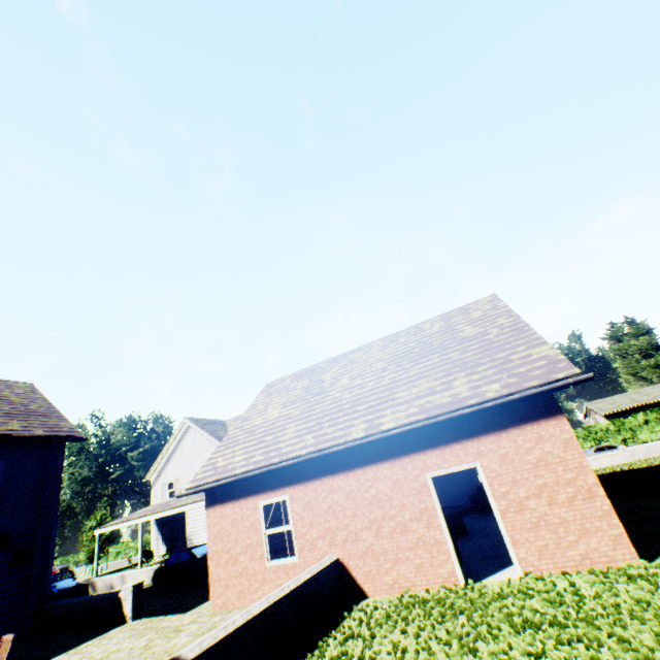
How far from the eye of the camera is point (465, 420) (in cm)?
781

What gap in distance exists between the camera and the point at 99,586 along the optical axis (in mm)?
22469

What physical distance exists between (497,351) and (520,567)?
497 centimetres

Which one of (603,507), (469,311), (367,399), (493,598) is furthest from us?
(469,311)

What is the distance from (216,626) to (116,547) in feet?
272

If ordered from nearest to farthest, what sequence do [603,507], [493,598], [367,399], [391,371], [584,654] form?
1. [584,654]
2. [493,598]
3. [603,507]
4. [367,399]
5. [391,371]

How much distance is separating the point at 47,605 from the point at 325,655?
43.4 ft

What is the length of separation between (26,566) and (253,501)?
10.2 meters

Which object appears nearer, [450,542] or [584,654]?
[584,654]

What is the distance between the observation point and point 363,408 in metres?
9.80

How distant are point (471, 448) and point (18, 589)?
54.3 ft

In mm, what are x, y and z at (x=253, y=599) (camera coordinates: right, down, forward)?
(-2057, 7221, 8836)

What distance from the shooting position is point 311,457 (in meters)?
8.80

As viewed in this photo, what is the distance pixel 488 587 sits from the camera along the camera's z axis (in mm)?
6363

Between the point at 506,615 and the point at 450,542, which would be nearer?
the point at 506,615

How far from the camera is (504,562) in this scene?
780 centimetres

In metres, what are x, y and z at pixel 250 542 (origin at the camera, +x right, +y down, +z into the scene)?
(-2.26, 6.03, 9.35)

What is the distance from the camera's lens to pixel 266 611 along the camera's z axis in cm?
565

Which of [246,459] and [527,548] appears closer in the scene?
[527,548]

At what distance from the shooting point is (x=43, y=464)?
45.7ft

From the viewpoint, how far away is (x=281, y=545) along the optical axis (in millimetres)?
12562

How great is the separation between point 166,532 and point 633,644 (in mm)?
34448

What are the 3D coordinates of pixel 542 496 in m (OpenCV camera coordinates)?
(4.37, 3.41, 6.77)
